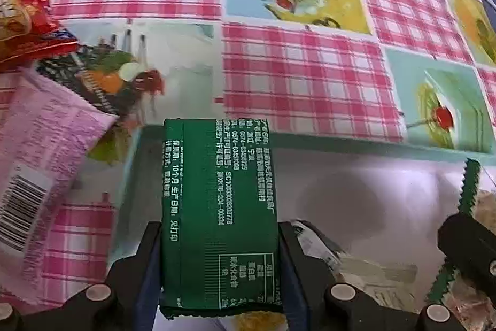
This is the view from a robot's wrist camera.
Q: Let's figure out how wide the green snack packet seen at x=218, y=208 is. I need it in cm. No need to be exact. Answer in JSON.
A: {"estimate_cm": 4}
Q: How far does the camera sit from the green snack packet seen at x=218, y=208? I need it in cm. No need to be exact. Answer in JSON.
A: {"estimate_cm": 11}
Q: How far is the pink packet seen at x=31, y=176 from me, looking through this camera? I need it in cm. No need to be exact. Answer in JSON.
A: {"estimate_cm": 13}
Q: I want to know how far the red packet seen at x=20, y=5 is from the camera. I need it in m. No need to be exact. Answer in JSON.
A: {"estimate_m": 0.15}
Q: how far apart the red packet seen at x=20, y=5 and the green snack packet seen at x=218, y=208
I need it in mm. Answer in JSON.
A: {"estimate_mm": 158}
